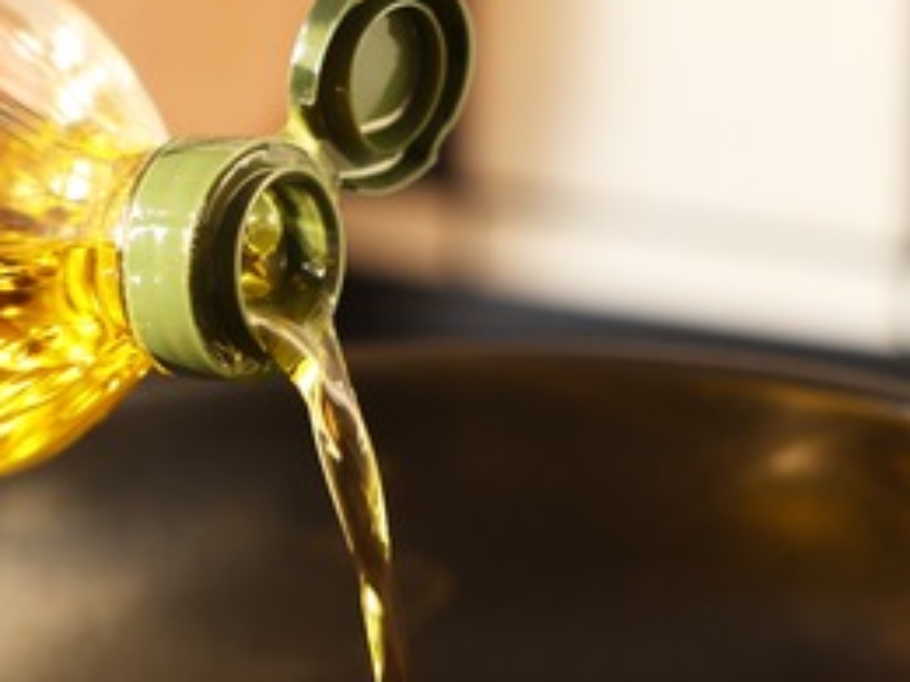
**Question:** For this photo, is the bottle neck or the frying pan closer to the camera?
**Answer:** bottle neck

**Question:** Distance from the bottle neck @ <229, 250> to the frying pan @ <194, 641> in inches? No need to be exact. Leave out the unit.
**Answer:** 5

